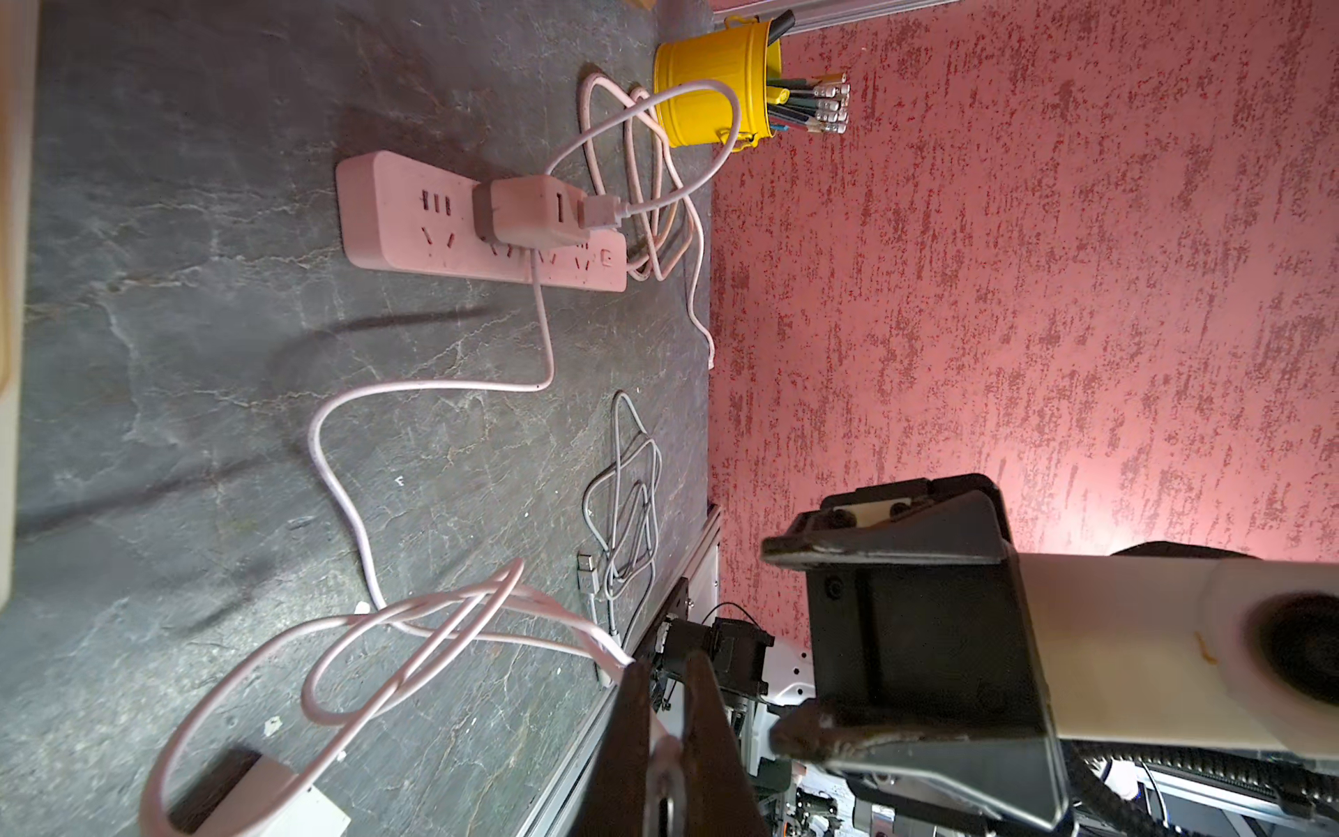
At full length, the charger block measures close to five centimetres.
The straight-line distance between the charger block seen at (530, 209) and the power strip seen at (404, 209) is five centimetres.
